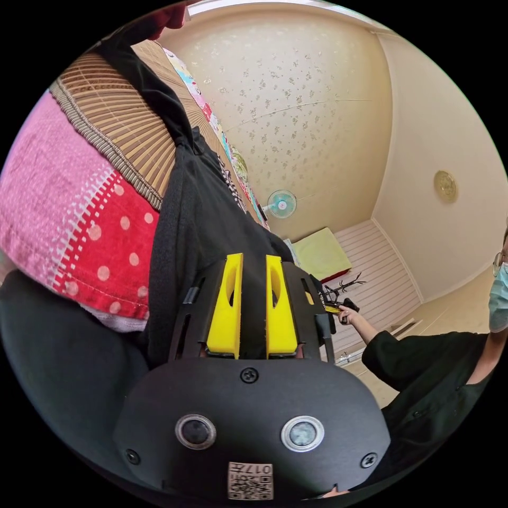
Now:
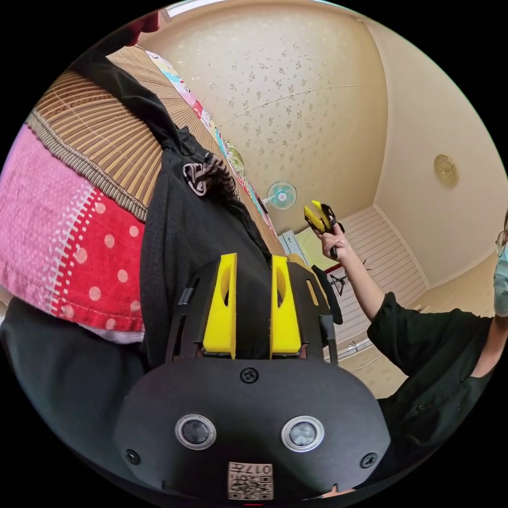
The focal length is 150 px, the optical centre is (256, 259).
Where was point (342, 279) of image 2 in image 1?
[337, 290]
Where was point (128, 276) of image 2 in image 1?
[139, 260]
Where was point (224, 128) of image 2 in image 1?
[230, 133]
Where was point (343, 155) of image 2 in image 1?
[344, 168]
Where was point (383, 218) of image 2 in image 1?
[381, 232]
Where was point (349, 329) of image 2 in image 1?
[341, 340]
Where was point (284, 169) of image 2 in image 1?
[286, 178]
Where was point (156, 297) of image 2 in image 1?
[166, 284]
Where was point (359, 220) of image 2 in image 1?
[356, 233]
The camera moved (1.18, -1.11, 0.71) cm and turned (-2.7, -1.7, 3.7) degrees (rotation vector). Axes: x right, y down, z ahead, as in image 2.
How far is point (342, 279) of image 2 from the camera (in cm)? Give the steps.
Same point in image 1: (337, 290)
Lens distortion: too large to triangulate
Depth ≈ 259.7 cm
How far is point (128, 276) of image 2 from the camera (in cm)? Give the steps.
Same point in image 1: (139, 260)
Lens distortion: too large to triangulate
Depth ≈ 9.0 cm
